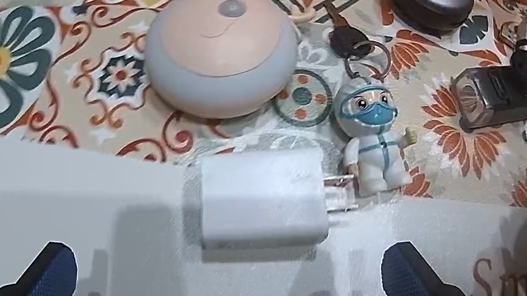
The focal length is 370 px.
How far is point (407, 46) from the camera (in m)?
0.190
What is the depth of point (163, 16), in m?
0.165
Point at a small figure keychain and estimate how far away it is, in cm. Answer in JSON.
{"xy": [366, 109], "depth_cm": 14.7}
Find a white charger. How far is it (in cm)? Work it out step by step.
Position in the image: (258, 197)
Opposite edges: (275, 150), (278, 247)
Size in the image = √((278 − 275)² + (247 − 150)²) = 97 px
Actual size ≈ 3.6 cm
Distance = focal length × actual size / size in the image = 370 × 3.6 / 97 = 13.7 cm
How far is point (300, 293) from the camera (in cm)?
14.0
